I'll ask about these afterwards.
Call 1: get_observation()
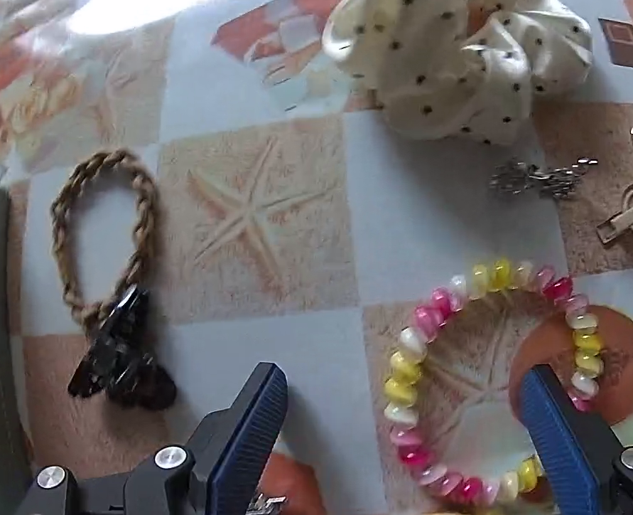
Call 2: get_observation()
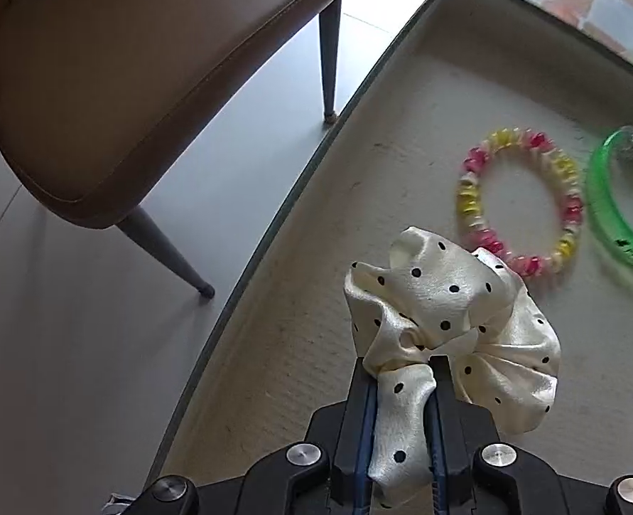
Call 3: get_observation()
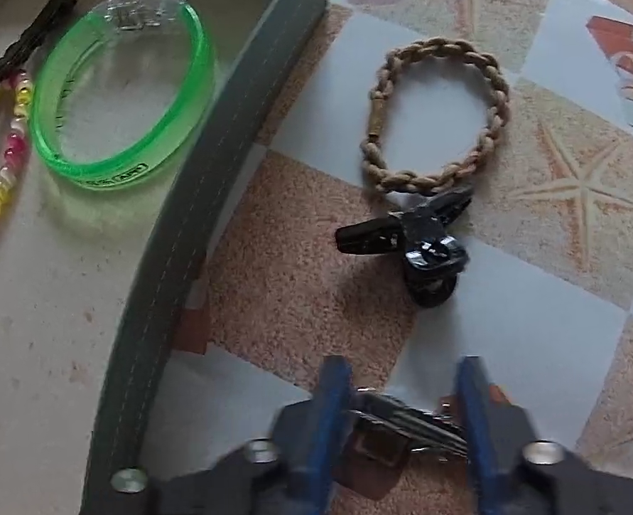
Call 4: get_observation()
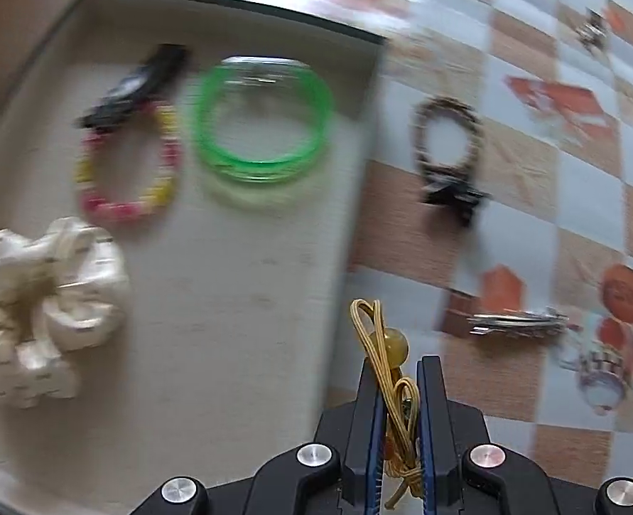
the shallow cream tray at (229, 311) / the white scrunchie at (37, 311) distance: 3.9 inches
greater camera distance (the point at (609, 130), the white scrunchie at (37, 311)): the point at (609, 130)
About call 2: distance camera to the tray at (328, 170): 6.7 inches
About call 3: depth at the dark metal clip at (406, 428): 4.7 inches
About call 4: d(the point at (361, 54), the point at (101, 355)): 8.8 inches
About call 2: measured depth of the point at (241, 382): 6.5 inches
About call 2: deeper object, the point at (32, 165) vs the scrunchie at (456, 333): the point at (32, 165)
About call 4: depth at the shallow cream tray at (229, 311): 8.4 inches
